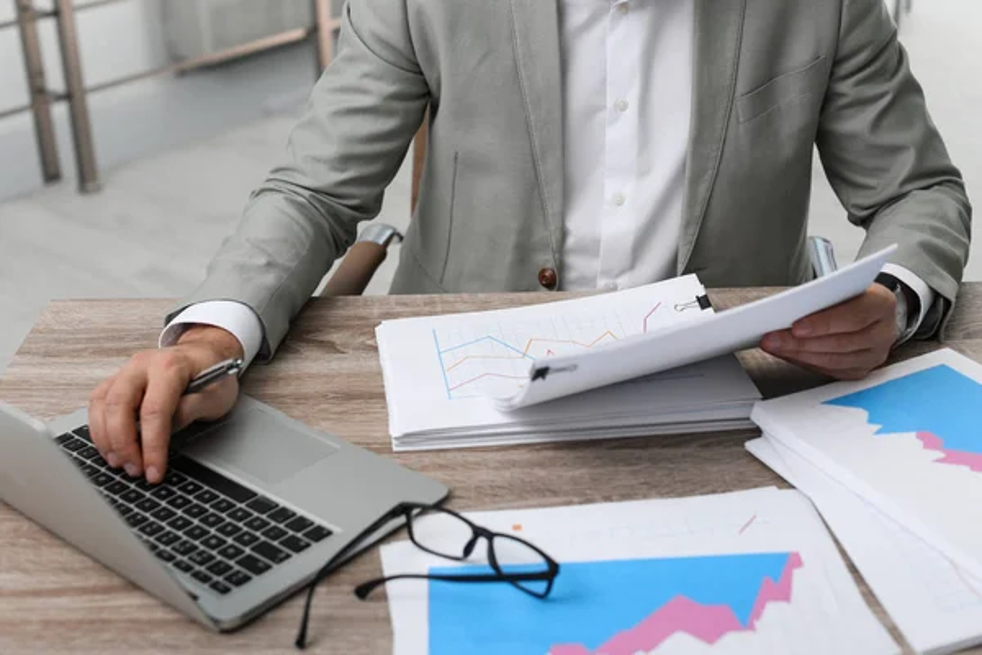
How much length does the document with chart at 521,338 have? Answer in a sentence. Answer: A ruler laid along the document with chart at 521,338 would read about 0.9 ft.
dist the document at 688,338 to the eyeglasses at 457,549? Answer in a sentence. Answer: Measured point to point, the document at 688,338 and the eyeglasses at 457,549 are 0.8 ft apart.
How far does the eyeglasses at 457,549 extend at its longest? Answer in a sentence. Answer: Physically, the eyeglasses at 457,549 is about 0.5 ft in length.
